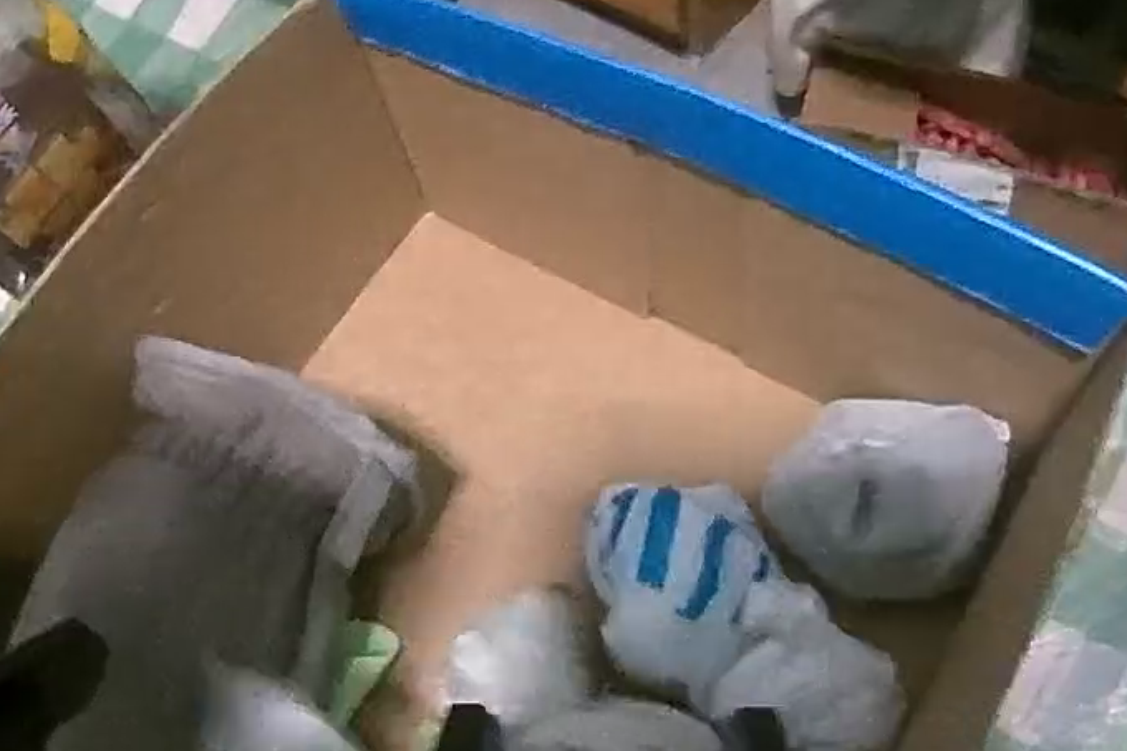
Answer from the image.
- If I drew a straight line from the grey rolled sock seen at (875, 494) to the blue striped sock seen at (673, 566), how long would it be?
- approx. 2.1 in
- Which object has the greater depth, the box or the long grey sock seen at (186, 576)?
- the box
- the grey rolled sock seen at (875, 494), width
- approx. 2.5 in
